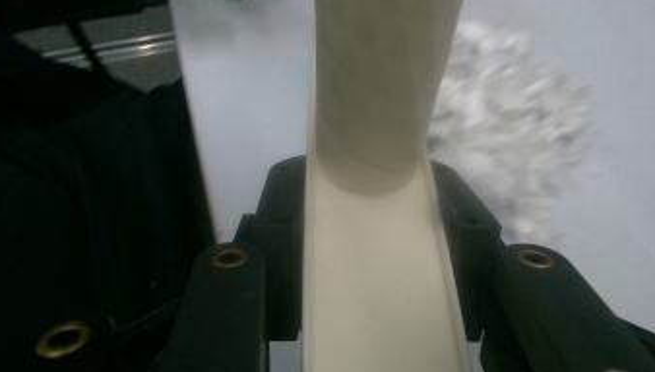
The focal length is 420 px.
- What distance separates the scraps @ (504, 132) from the camera? Tell me briefly.
- Estimated at 9.4 inches.
- I'd like to know which is nearer the camera: the surface at (483, 12) or the surface at (415, 320). Tell me briefly.
- The surface at (415, 320).
- How much farther from the camera is the surface at (448, 101) than the surface at (512, 351)? Tell me briefly.
- Just about 7.3 inches.
- How much distance separates the camera from the surface at (654, 206)? Tell me briefly.
- The depth is 8.5 inches.
- Please report the distance between the lens and the surface at (489, 274). Tell me briefly.
- The surface at (489, 274) sits about 3.1 inches away.
- Quick sanity check: the surface at (369, 99) more than 8 inches out from the camera? Answer yes or no.
- No.
- Roughly how far is the scraps @ (504, 132) from the surface at (512, 351) in the actual scene? Tell me briefly.
- Looks like 7.6 inches.
